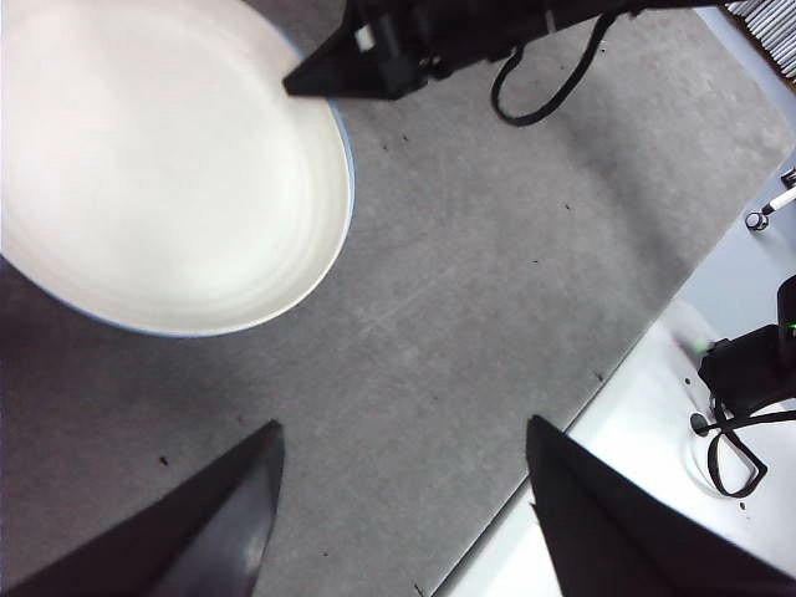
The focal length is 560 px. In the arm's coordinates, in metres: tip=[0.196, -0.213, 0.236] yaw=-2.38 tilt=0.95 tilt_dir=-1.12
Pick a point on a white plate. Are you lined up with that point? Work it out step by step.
White plate: pixel (151, 163)
Spot straight below the gripper: (249, 552)
Offset right in the image ≈ -0.084 m
Offset up in the image ≈ 0.164 m
Image right, in the arm's axes = (cos(yaw), sin(yaw)) = (cos(-2.38), sin(-2.38)) = (-0.724, -0.690)
Image up, in the arm's axes = (-sin(yaw), cos(yaw)) = (0.690, -0.724)
Move = offset right × image right + offset up × image up = -0.084 × (-0.724, -0.690) + 0.164 × (0.690, -0.724) = (0.174, -0.061) m
Target = tip + move = (0.196, -0.213) + (0.174, -0.061) = (0.370, -0.274) m
Distance to move = √(0.174² + (-0.061)²) = 0.184 m
Lined up (within 0.02 m)? 0.184 ≥ 0.02, so no
